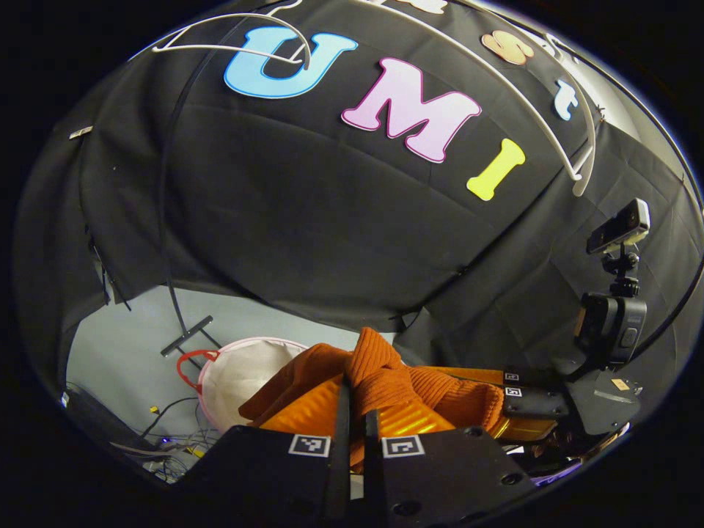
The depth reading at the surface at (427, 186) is 68.6cm.
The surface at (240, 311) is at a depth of 99.5cm.
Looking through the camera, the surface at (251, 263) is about 82.8cm away.
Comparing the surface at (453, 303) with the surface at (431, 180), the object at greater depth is the surface at (453, 303).
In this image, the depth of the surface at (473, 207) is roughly 75.7cm.
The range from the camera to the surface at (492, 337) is 75.9cm.
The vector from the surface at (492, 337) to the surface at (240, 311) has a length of 110.4cm.
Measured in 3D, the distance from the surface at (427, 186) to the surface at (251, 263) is 69.3cm.
